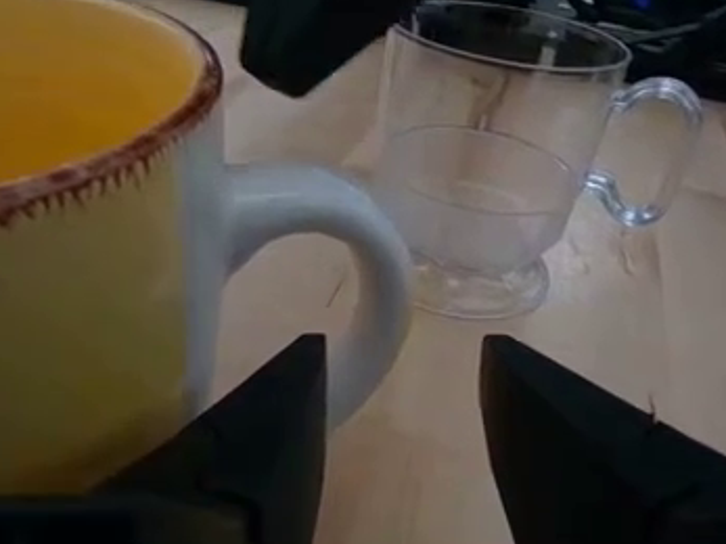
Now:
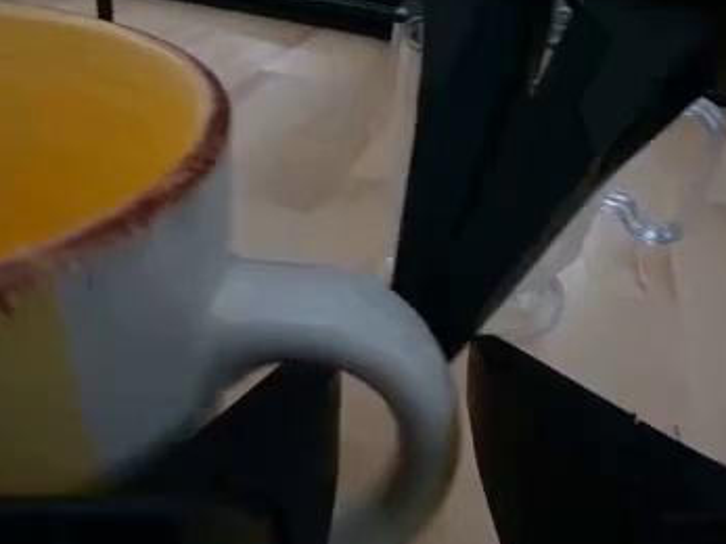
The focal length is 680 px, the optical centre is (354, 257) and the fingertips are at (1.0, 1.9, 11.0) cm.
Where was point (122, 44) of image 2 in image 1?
[116, 15]
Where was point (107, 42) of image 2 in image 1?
[102, 13]
